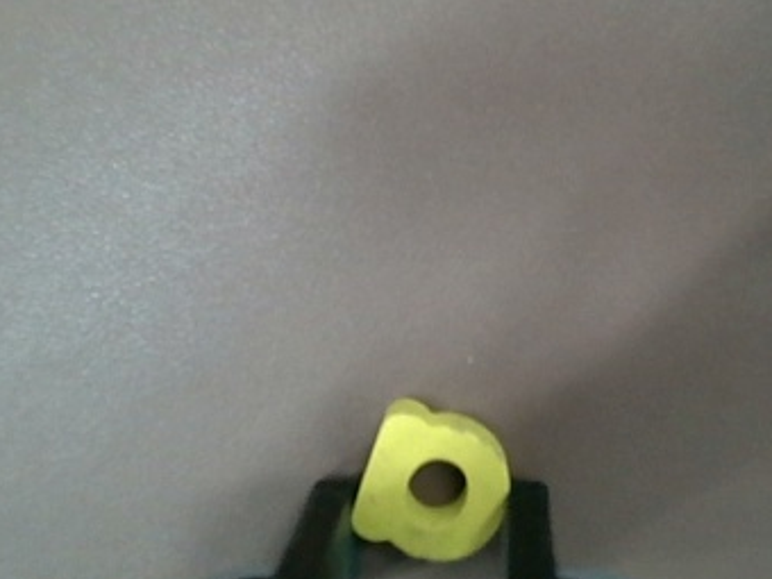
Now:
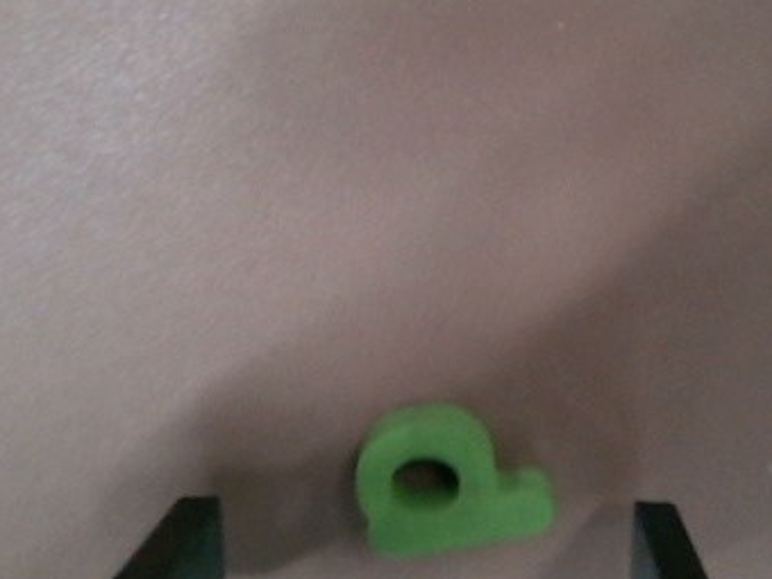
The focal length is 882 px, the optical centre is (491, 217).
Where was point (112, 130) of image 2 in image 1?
[71, 452]
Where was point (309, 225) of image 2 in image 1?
[248, 536]
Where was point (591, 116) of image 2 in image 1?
[504, 439]
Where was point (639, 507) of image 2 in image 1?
on the gripper
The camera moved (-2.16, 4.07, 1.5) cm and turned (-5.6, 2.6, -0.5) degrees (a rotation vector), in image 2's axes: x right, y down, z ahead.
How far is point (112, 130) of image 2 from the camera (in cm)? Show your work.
In image 1: (71, 452)
Lens distortion: small
Without the rotation = (71, 452) rotated by (5.6, -2.6, 0.5) degrees = (29, 362)
Shift in y = 362 - 130 = 232 px
Pixels from centre = 362 - 217 = 145 px
Depth = (focal length · move down - pixels from centre · move ahead) / shift = (882 · 4.07 - 145 · 1.5) / 232 = (3589.74 - 217.5) / 232 = 3372.24 / 232 = 14.5 cm
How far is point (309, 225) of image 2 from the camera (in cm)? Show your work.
In image 1: (248, 536)
Lens distortion: small
Without the rotation = (248, 536) rotated by (5.6, -2.6, 0.5) degrees = (210, 443)
Shift in y = 443 - 225 = 218 px
Pixels from centre = 443 - 217 = 226 px
Depth = (focal length · move down - pixels from centre · move ahead) / shift = (882 · 4.07 - 226 · 1.5) / 218 = (3589.74 - 339) / 218 = 3250.74 / 218 = 14.9 cm
